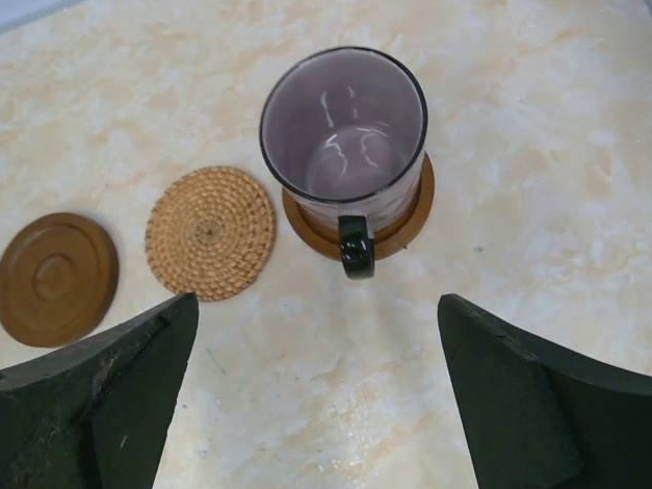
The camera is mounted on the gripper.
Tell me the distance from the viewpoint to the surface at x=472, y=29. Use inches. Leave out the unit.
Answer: 12
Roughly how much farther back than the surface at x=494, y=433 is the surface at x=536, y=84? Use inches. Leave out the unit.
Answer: 8
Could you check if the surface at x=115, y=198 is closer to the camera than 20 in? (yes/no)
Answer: Yes.
